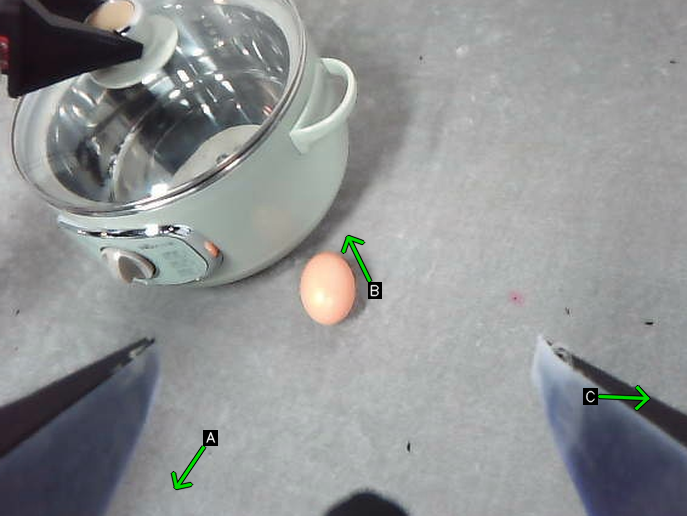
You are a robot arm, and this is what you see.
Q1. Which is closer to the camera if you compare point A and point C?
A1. Point C, I think.

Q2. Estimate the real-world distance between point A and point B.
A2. Looks like 9.2 inches.

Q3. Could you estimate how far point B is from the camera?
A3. Estimated at 18.5 inches.

